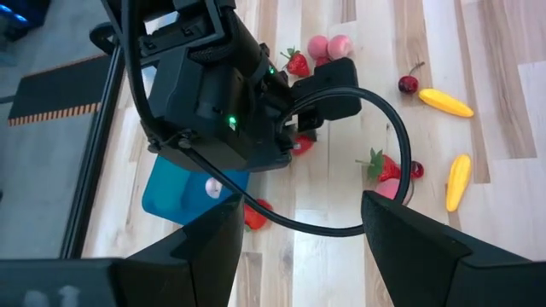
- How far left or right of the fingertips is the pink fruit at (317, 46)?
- 49 millimetres to the right
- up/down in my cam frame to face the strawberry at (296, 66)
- up
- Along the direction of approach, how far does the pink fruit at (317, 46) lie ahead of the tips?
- 334 millimetres
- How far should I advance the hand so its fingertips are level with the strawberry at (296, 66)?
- 327 millimetres
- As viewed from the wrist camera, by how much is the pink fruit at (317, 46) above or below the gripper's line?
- 69 millimetres up
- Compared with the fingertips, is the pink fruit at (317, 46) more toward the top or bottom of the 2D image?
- top
